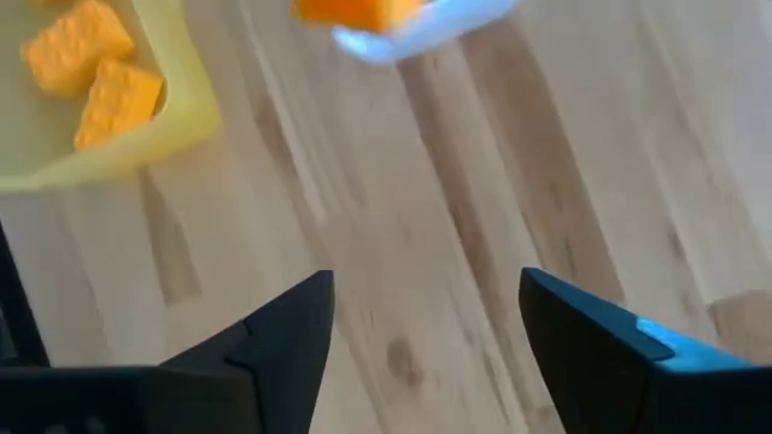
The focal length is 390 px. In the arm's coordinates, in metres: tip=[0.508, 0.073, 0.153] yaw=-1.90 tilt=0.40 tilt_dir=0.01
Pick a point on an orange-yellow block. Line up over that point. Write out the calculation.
Orange-yellow block: pixel (124, 92)
Where the gripper would land: (441, 251)
Error right in the picture ≈ -0.202 m
Error up in the picture ≈ 0.102 m
Picture right, in the arm's axes = (cos(yaw), sin(yaw)) = (cos(-1.90), sin(-1.90)) = (-0.323, -0.946)
Picture up, in the arm's axes = (-sin(yaw), cos(yaw)) = (0.946, -0.323)
Move = error right × picture right + error up × picture up = -0.202 × (-0.323, -0.946) + 0.102 × (0.946, -0.323) = (0.162, 0.158) m
New position = tip + move = (0.508, 0.073) + (0.162, 0.158) = (0.670, 0.231) m
Distance to move = √(0.162² + 0.158²) = 0.226 m
Lined up to begin with (within 0.02 m)? 0.226 ≥ 0.02, so no
